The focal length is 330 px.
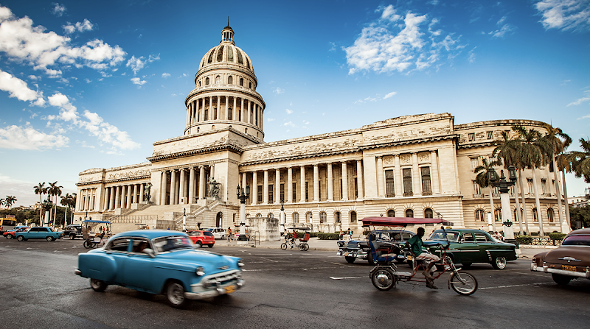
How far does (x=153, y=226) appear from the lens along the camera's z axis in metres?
39.4

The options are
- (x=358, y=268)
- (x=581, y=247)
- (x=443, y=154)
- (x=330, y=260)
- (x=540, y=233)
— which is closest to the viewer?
(x=581, y=247)

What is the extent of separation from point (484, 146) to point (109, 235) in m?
48.8

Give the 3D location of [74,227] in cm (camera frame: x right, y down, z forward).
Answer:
(-3120, 896, 4694)

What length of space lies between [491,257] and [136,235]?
559 inches

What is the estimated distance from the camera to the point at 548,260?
10344mm

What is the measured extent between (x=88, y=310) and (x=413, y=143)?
41851mm

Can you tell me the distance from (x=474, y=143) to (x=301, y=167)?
82.8 feet

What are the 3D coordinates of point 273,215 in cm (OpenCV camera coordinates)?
(-348, 814, 5316)

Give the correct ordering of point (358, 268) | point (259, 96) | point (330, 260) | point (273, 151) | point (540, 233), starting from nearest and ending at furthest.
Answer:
point (358, 268) < point (330, 260) < point (540, 233) < point (273, 151) < point (259, 96)

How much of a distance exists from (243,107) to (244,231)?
1706 inches

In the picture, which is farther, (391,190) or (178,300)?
(391,190)

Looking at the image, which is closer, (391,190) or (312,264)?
(312,264)

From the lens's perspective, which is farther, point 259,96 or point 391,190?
point 259,96

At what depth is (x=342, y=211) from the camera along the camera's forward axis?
157ft

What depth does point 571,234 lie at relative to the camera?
1111 centimetres

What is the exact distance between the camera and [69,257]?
16891 millimetres

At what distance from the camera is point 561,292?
9375 mm

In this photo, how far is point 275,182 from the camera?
56375 millimetres

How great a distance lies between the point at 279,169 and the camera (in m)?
54.5

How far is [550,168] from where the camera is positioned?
37.6 meters

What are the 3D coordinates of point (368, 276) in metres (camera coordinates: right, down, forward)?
(2.63, 4.02, 11.91)

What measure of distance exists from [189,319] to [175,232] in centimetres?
306
